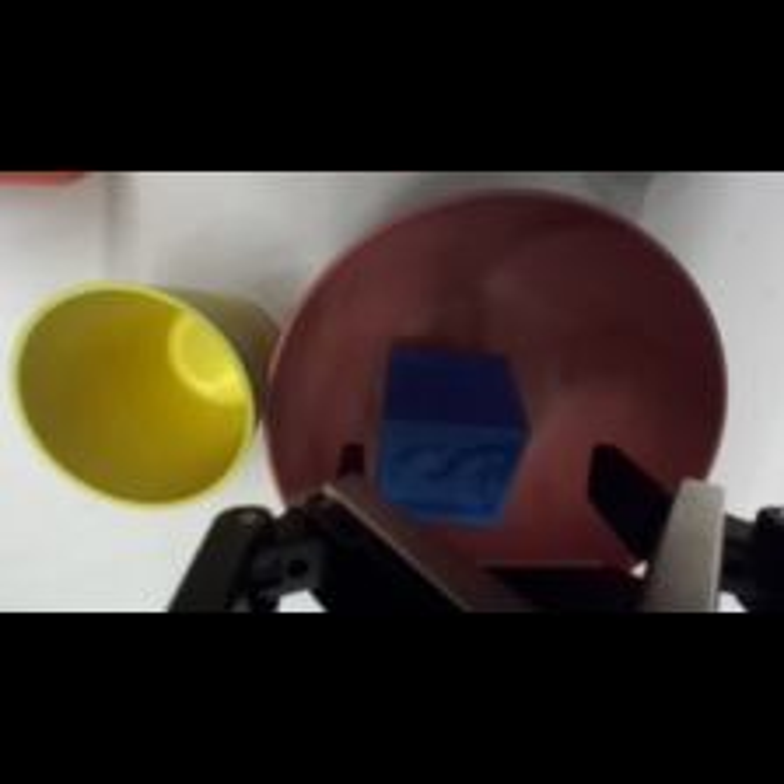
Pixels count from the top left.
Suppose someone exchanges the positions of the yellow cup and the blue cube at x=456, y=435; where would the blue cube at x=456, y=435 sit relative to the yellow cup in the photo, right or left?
left
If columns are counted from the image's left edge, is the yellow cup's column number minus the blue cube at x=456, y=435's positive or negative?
negative
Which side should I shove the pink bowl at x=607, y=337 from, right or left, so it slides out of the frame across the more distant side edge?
right
